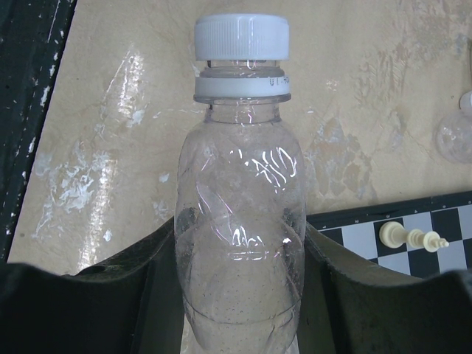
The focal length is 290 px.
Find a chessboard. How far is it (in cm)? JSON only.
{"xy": [443, 214], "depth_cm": 30.6}
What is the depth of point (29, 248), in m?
0.237
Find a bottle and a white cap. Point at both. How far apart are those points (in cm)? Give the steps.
Bottle: at (240, 209), depth ≈ 8.7 cm
White cap: at (225, 36), depth ≈ 7.9 cm
Offset in the image plane ≈ 4.8 cm
Depth offset = 8.7 - 7.9 = 0.8 cm
Total distance = √(offset in the image plane² + depth offset²) = √(4.8² + 0.8²) = 4.9 cm
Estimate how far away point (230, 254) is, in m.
0.087
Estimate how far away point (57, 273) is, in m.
0.242
